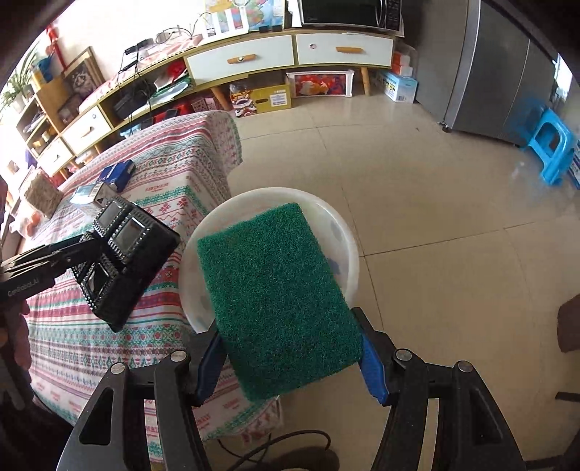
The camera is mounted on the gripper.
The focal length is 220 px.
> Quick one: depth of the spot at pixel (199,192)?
29.9 centimeters
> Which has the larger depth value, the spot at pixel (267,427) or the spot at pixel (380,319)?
The spot at pixel (380,319)
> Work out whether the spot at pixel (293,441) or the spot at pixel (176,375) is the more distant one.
The spot at pixel (293,441)
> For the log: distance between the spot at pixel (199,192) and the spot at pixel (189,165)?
4.5 centimeters
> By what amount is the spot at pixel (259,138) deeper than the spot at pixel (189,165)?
50.5 centimeters
